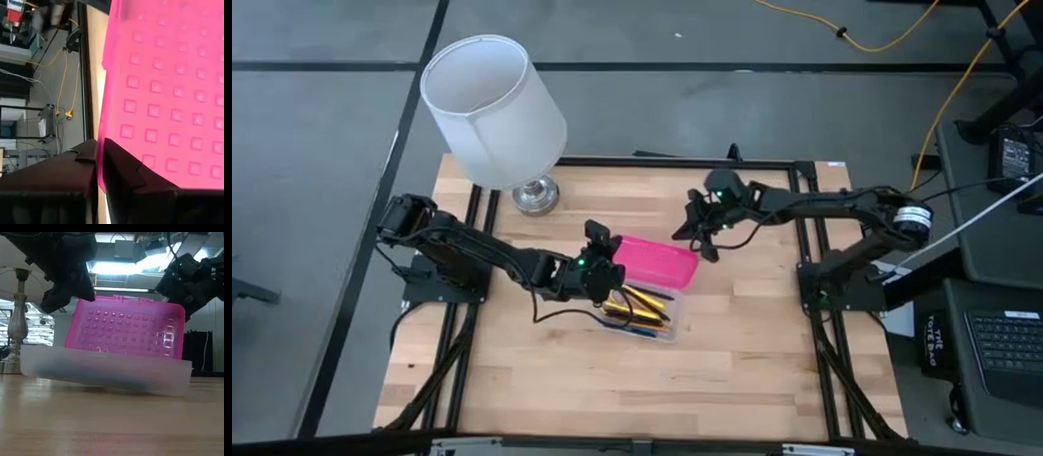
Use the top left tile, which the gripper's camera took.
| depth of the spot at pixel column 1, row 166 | 7.4 feet |
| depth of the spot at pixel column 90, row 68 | 1.6 feet |
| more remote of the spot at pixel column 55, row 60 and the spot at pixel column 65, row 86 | The spot at pixel column 55, row 60 |
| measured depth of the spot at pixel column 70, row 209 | 0.1 feet |
